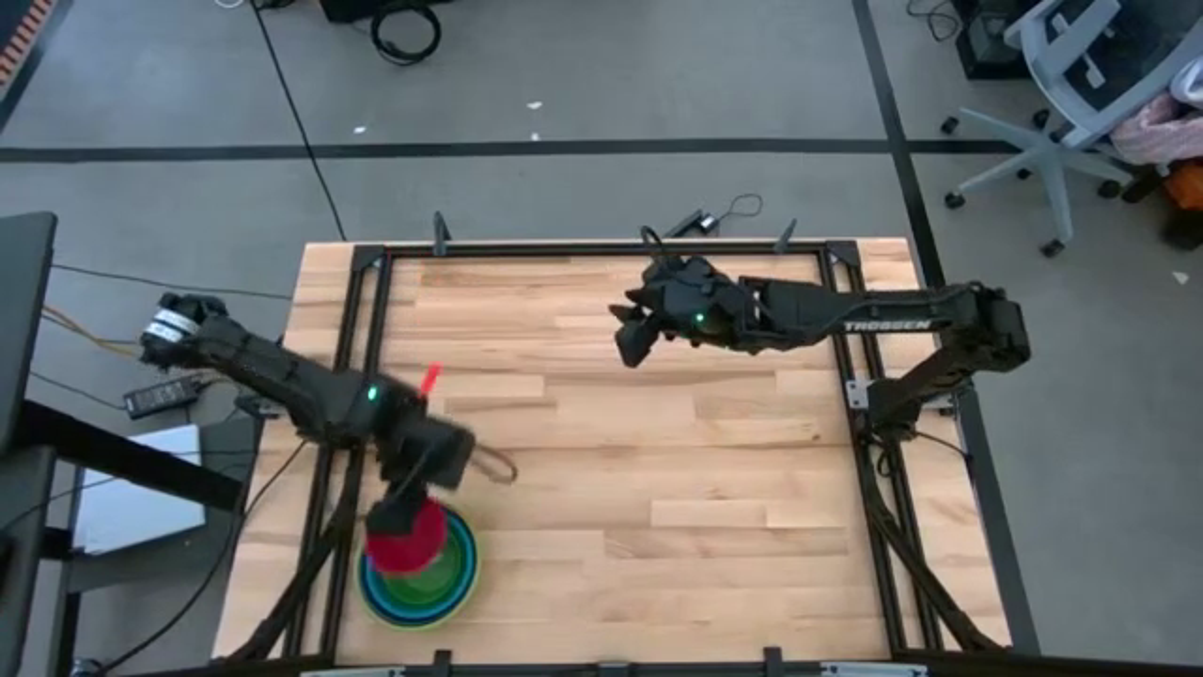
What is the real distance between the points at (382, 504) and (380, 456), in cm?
6.4
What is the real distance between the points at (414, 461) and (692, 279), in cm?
42.7
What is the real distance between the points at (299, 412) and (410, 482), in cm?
21.1
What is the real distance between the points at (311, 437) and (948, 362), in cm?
90.3
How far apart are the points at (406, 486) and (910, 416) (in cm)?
73.3
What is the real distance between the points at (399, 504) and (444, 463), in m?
0.109
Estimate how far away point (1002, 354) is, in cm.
65.7
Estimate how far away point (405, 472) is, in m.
0.792
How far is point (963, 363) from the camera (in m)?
0.724
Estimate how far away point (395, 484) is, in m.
0.808
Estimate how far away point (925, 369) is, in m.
0.817
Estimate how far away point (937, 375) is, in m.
0.788
